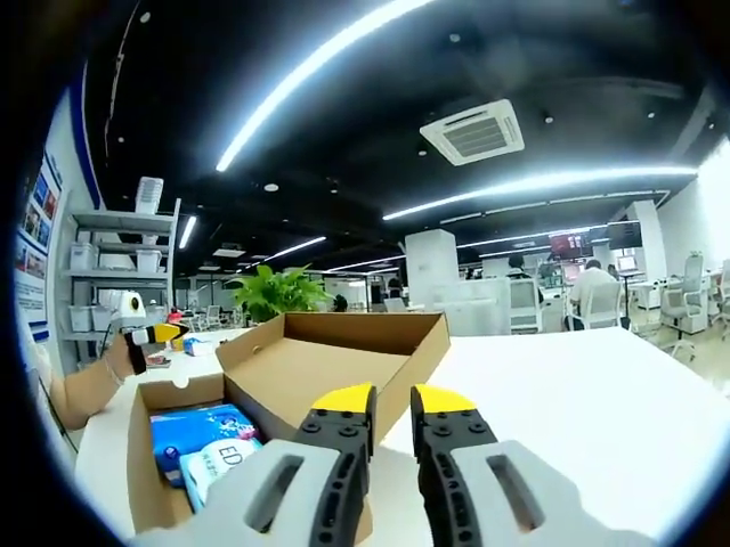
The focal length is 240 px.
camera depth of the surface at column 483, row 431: 0.2 ft
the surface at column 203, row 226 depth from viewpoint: 12.2 ft
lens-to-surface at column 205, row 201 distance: 9.9 ft
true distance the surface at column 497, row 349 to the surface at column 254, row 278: 2.8 ft
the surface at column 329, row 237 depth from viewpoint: 15.9 ft
